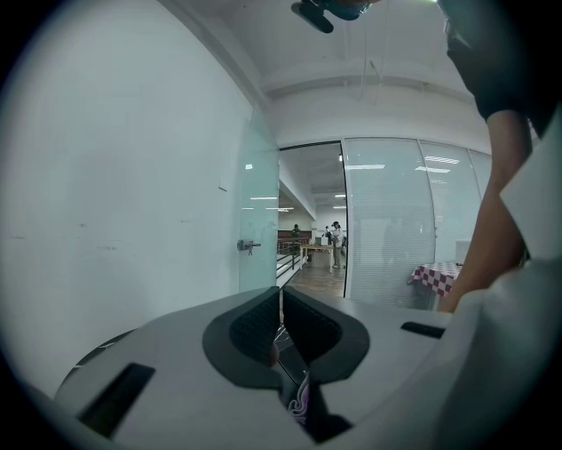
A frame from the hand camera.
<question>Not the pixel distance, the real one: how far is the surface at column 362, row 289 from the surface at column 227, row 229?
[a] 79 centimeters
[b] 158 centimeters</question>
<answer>b</answer>
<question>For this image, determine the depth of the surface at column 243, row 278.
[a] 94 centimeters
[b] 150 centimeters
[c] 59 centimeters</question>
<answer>a</answer>
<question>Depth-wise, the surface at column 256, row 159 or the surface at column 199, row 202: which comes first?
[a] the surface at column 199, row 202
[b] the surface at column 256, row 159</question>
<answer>a</answer>
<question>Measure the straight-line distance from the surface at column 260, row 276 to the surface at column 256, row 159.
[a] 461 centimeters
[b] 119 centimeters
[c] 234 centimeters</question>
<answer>b</answer>
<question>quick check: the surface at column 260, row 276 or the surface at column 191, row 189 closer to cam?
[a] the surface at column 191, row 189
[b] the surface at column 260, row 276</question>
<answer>a</answer>
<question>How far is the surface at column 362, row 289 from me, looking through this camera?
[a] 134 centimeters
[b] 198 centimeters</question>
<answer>a</answer>
